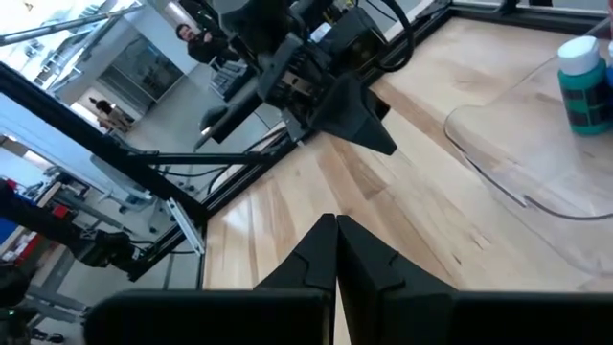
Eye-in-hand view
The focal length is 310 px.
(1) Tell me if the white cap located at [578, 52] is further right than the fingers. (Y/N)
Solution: Y
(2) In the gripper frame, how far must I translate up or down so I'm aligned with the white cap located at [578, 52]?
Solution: 6.0 cm up
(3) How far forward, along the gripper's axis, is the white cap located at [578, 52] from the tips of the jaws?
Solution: 19.7 cm
